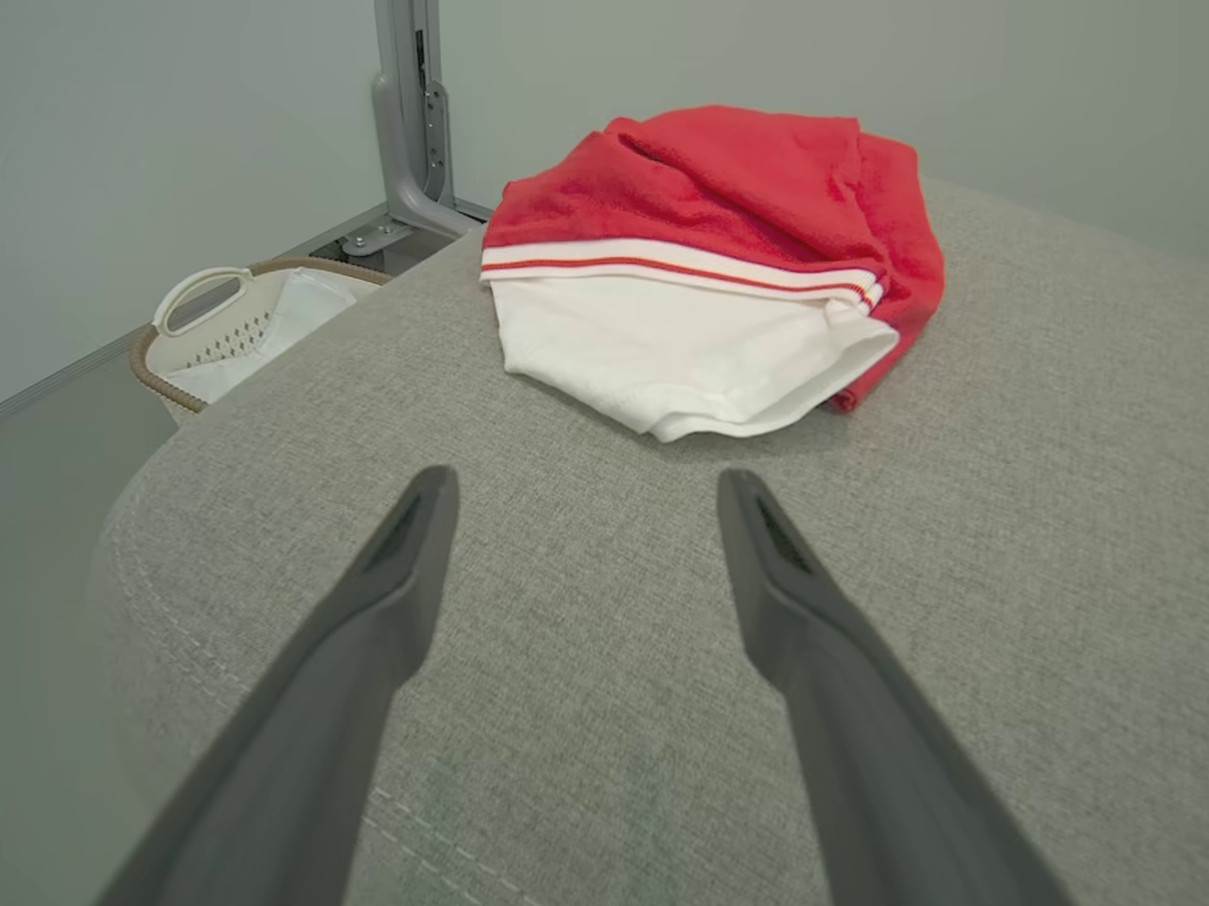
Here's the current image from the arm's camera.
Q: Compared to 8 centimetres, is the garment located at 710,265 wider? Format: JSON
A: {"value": true}
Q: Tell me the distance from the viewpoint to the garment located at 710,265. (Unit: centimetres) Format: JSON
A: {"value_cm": 26.1}
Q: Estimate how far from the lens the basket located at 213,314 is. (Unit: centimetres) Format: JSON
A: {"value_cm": 64.5}
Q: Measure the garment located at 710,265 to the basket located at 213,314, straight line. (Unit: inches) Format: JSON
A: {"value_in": 22.5}
